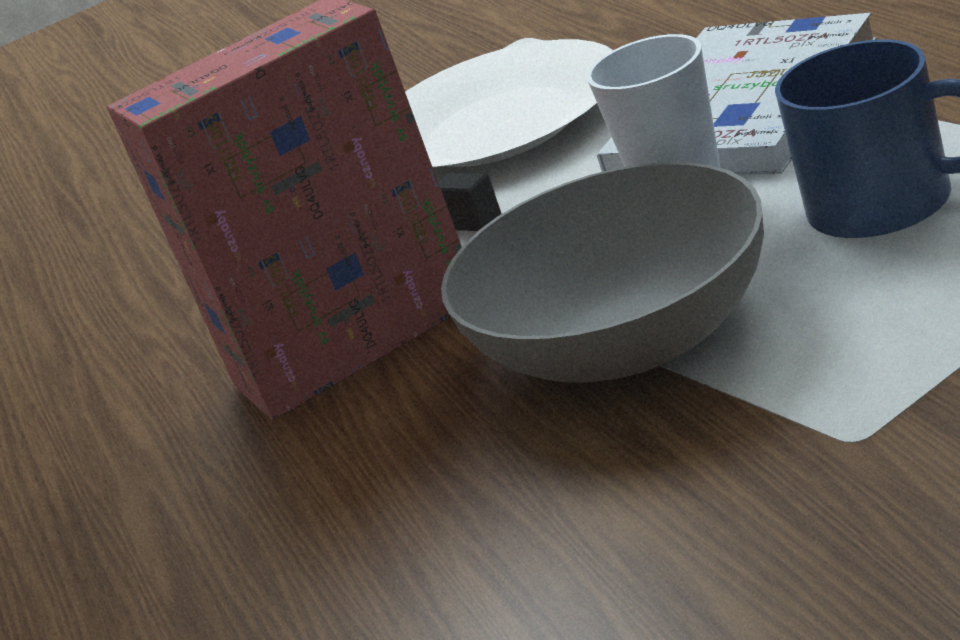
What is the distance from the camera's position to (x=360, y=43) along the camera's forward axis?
101.6 cm

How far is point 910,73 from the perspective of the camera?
3.401 ft

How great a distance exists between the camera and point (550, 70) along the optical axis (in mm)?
1378

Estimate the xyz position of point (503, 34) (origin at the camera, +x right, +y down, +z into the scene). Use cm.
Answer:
(2.1, -25.0, 151.4)

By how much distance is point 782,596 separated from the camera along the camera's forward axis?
781 mm

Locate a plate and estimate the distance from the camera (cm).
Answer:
[503,101], 137.0 cm

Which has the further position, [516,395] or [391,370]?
[391,370]

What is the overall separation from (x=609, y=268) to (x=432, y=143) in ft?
1.050

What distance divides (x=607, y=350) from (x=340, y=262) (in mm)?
211

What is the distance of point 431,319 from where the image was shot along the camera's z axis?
109.7 cm

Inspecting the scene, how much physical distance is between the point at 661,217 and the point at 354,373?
213 mm

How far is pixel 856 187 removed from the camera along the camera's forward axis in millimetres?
1008

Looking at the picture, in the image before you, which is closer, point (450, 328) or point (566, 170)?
point (450, 328)

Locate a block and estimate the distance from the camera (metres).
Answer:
(469, 200), 1.180 metres

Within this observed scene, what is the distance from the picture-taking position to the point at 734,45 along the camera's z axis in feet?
4.191

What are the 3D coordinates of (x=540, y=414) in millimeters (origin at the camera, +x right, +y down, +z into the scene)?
(34, 53, 973)

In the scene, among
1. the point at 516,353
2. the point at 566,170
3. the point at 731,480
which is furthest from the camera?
the point at 566,170

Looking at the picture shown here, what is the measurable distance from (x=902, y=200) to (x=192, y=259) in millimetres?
418

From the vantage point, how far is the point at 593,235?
1071mm
